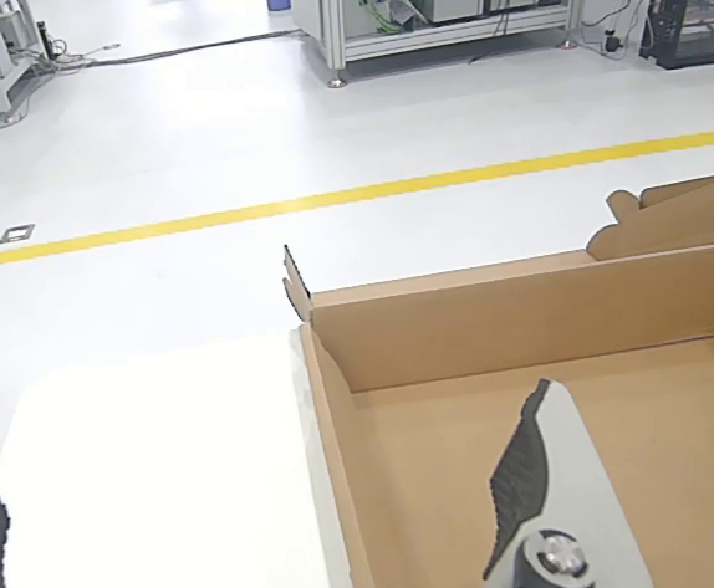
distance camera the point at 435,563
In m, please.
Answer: 0.32
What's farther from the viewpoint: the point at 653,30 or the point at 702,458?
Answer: point at 653,30
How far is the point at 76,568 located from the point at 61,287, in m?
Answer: 1.68
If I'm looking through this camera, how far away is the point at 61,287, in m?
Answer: 1.79
